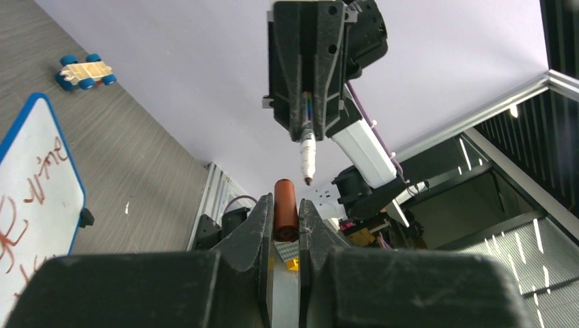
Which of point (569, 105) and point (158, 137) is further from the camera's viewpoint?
point (569, 105)

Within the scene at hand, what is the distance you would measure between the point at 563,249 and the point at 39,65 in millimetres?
5050

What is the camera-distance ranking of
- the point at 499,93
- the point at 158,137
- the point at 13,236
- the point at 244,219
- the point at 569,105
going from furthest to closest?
the point at 569,105 > the point at 499,93 > the point at 158,137 > the point at 244,219 > the point at 13,236

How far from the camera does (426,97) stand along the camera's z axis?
0.805m

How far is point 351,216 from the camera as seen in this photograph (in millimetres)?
570

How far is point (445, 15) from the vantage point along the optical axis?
68.1 centimetres

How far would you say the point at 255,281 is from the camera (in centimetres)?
6.7

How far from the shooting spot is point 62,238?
36.9cm

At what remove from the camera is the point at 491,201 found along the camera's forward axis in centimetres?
446.6

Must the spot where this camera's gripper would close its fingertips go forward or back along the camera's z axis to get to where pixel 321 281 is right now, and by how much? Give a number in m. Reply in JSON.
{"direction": "back", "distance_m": 0.103}

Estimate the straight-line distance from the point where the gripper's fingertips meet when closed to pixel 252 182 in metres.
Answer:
0.821

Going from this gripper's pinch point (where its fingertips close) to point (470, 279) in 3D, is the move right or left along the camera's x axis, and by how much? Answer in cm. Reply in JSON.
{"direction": "right", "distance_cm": 2.3}

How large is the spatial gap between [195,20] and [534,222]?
16.082 feet

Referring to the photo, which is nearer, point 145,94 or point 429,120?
point 145,94

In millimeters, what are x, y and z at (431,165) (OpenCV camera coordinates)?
(524, -3, 1080)

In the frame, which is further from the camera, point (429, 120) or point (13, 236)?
point (429, 120)

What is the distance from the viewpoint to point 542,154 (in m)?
3.575

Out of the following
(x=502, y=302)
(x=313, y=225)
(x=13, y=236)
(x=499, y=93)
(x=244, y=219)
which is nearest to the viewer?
(x=502, y=302)

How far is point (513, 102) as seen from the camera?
32.15 inches

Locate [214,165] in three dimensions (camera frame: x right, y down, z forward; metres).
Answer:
(-0.228, -0.003, 0.902)

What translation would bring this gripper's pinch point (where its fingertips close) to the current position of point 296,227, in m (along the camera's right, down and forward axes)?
(0.006, 0.009, -0.020)

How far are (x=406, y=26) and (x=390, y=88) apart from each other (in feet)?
0.504

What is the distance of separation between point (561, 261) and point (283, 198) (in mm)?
4855

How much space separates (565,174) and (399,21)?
3.878 meters

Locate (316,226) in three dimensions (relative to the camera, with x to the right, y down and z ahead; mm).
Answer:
(9, 20, 100)

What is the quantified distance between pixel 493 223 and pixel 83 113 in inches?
198.44

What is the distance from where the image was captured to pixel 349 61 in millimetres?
351
